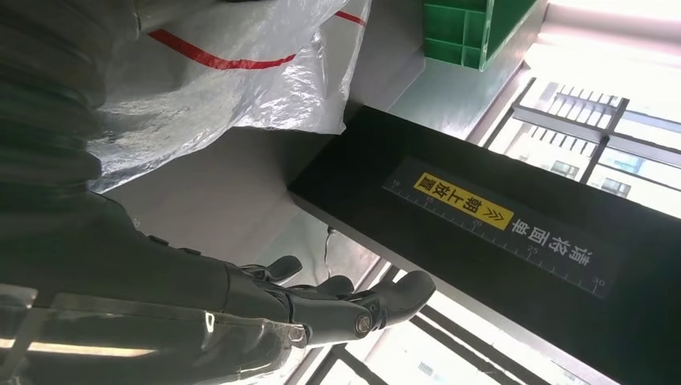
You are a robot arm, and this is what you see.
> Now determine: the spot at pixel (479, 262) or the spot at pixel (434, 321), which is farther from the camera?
the spot at pixel (434, 321)
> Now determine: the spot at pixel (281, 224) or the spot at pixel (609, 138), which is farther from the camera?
the spot at pixel (609, 138)
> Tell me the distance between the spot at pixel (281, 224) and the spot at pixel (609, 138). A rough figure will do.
3.8m
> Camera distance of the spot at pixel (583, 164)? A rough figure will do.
3.2m
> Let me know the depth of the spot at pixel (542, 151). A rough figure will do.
3.4m
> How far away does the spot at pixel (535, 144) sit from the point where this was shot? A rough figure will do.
3.4m
